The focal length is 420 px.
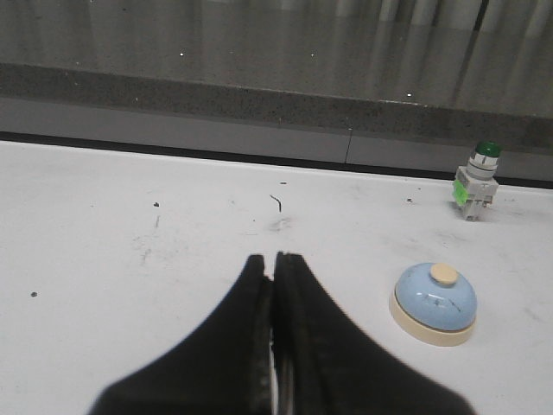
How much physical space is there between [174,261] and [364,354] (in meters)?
0.305

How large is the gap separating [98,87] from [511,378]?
18.68 inches

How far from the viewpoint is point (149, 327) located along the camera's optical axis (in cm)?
29.8

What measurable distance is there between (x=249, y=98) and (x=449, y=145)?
24.7 cm

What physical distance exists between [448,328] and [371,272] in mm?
83

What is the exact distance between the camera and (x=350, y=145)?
519mm

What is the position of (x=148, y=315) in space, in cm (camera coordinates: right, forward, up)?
(-9.3, 30.7, -9.1)

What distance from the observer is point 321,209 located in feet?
1.488

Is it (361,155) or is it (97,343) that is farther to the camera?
(361,155)

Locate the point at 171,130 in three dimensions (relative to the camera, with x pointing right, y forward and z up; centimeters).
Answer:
(-12.7, 50.9, 7.0)

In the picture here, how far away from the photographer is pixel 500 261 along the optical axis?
404mm

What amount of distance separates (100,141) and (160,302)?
0.279m

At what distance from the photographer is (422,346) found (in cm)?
31.0

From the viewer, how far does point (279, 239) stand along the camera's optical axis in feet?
1.312

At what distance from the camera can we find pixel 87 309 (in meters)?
0.305

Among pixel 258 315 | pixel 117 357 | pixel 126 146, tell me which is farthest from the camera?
pixel 126 146

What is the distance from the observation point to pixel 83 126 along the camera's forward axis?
1.672ft

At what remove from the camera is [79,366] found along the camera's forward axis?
0.267 metres

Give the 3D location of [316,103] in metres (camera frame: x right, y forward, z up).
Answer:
(0.045, 0.488, 0.098)

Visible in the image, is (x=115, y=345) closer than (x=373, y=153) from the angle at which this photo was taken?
Yes

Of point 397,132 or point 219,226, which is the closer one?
point 219,226

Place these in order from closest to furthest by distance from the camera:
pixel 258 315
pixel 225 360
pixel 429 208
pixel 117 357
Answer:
1. pixel 225 360
2. pixel 258 315
3. pixel 117 357
4. pixel 429 208

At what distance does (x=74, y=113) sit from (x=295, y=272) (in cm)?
47.5
